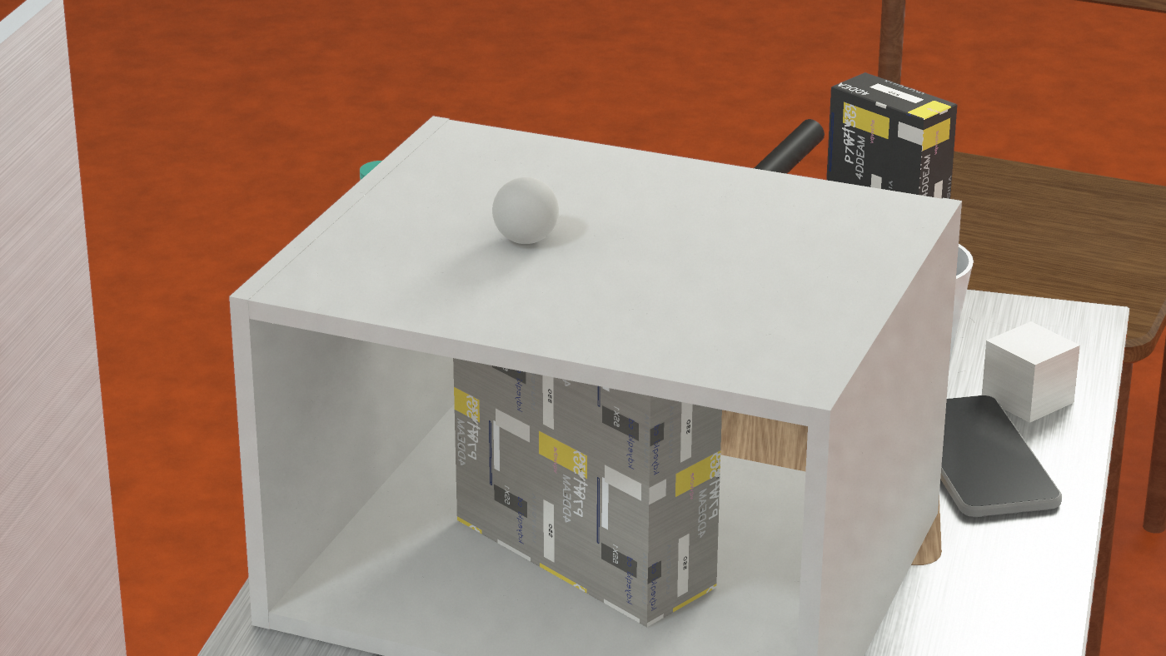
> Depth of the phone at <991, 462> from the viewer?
It's roughly 1.76 m from the lens.
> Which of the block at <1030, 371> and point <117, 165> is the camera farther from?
Point <117, 165> lies farther out.
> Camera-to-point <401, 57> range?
Approximately 4.68 m.
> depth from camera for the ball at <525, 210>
1.53 m, roughly.
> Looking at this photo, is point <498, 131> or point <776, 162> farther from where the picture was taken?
Point <776, 162>, I'd say.
